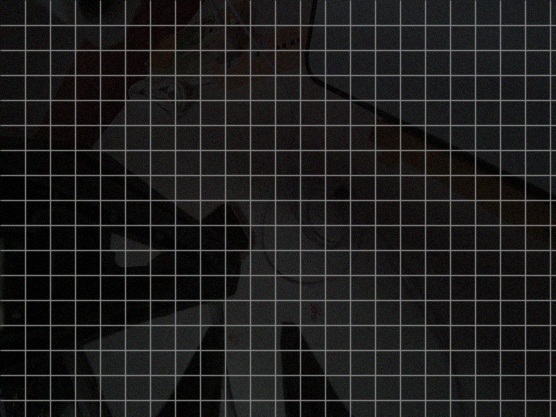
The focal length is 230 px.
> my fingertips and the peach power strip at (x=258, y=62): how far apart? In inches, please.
Distance from the fingertips to the peach power strip at (x=258, y=62): 14.6in.
